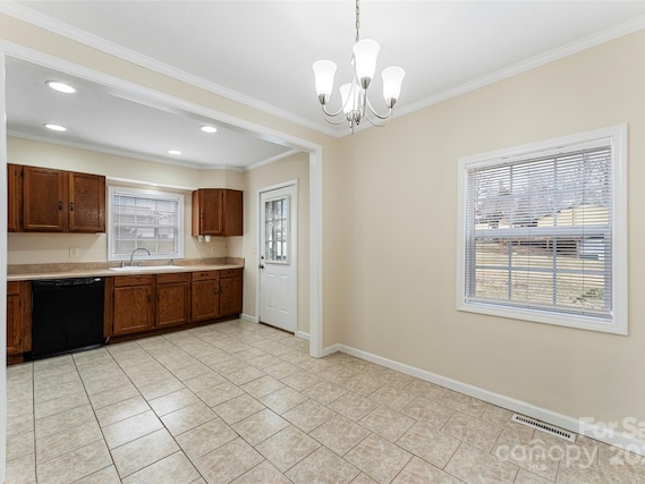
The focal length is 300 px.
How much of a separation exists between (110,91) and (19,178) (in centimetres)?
251

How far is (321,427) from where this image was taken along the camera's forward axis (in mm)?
2187

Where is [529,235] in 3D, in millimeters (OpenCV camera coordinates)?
(1644, -53, 2330)

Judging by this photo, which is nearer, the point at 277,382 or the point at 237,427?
the point at 237,427

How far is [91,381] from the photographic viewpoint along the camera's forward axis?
299cm

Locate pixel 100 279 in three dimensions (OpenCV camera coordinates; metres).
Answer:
(-2.82, 0.48, 3.96)

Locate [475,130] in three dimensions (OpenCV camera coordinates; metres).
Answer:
(1.32, -0.96, 2.56)

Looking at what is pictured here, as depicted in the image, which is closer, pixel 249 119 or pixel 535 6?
pixel 535 6

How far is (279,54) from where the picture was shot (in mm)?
2262

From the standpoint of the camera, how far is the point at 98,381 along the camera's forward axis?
9.81 ft

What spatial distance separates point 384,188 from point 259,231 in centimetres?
257

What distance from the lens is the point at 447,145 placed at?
2.73 metres

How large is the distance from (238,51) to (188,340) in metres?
3.60

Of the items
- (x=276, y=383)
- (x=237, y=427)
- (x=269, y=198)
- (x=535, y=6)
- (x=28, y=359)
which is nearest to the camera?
(x=535, y=6)

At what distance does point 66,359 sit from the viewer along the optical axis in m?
3.56

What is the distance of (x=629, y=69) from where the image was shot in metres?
1.87

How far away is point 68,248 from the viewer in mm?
4262

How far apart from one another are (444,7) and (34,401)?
4235 mm

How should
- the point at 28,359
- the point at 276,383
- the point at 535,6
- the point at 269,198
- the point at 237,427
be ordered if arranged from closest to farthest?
the point at 535,6
the point at 237,427
the point at 276,383
the point at 28,359
the point at 269,198

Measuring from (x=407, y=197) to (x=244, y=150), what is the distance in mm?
2595

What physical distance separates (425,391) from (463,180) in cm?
191

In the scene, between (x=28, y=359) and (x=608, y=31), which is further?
(x=28, y=359)

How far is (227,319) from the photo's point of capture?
17.4 ft
